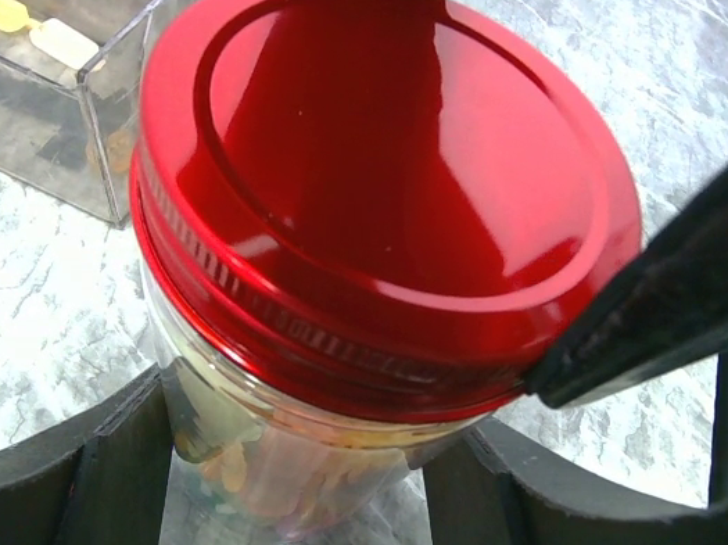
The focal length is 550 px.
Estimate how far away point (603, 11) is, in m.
0.341
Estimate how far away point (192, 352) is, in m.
0.065
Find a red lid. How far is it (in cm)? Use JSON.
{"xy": [383, 200], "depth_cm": 5.6}
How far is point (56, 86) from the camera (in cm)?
14.2
